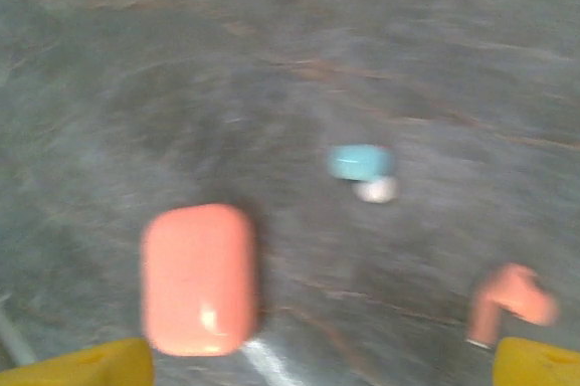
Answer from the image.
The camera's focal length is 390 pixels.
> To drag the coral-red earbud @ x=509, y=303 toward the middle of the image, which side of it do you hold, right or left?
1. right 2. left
2. left
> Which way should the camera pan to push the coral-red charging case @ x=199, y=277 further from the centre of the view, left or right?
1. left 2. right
2. right
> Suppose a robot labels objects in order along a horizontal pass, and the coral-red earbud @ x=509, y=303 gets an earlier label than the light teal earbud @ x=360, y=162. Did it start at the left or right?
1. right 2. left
1. right
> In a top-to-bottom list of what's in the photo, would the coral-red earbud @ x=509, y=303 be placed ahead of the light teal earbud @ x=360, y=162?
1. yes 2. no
2. no
